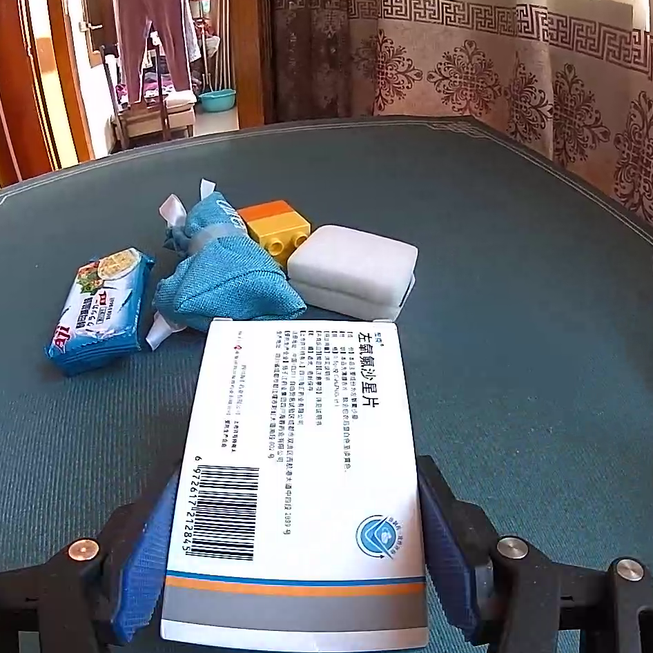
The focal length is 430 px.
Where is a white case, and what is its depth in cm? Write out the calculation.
Location: (354, 273)
Edges: (290, 255), (411, 288)
Size in pixels = √((411 − 290)² + (288 − 255)²) = 125 px
Real size ≈ 6.4 cm
Distance from the camera = focal length × real size / size in pixels = 430 × 6.4 / 125 = 22.0 cm
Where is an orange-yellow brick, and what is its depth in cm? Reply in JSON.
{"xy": [278, 228], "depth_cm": 23.1}
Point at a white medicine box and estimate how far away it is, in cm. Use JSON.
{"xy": [299, 463], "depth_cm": 11.0}
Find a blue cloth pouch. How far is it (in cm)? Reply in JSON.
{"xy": [223, 277], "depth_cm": 19.0}
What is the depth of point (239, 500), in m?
0.103
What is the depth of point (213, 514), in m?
0.101
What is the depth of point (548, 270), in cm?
25.9
